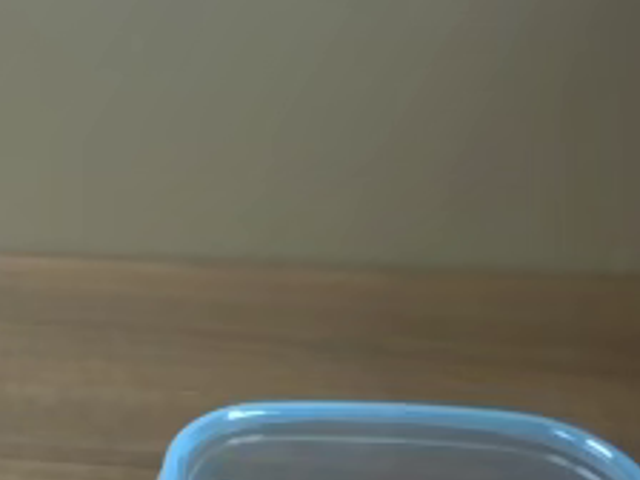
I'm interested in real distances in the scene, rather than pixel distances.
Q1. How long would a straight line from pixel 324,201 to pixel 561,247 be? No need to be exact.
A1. I'd say 16 cm.

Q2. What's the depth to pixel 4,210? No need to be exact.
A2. I'd say 60 cm.

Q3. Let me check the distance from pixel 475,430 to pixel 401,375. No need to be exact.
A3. About 17 cm apart.

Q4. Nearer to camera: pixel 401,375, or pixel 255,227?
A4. Pixel 401,375 is nearer.

